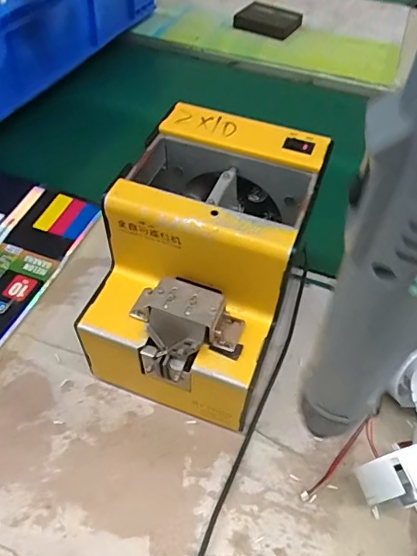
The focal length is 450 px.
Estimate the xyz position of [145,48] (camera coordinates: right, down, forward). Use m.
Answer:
(-0.104, -0.377, 0.748)

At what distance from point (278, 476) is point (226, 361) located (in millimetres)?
98

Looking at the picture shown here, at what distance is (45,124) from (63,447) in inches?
18.59

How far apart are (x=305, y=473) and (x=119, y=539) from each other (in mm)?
133

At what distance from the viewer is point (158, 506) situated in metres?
0.304

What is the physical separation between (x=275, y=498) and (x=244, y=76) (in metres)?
0.634

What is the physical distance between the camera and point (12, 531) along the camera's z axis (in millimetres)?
290

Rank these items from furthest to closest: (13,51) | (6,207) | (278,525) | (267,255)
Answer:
(13,51) > (6,207) > (278,525) > (267,255)

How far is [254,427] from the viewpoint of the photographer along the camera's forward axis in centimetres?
34.1

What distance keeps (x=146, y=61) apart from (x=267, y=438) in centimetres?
64.1

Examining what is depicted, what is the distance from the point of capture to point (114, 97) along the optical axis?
712 millimetres

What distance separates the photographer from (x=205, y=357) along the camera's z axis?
0.957ft

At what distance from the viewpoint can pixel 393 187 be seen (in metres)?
0.101

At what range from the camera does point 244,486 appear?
1.025 feet

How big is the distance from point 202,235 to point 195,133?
0.307ft

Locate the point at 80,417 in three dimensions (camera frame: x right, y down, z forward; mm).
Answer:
(-96, 105, 342)

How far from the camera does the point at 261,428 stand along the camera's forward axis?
0.341 m

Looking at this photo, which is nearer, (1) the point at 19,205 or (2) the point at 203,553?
(2) the point at 203,553

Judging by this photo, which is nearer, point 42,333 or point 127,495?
point 127,495

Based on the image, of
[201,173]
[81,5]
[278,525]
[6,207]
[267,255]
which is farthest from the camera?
[81,5]

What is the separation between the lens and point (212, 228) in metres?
0.271

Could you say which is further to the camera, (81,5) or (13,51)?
(81,5)

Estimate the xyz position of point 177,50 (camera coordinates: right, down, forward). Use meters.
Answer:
(-0.052, -0.380, 0.761)
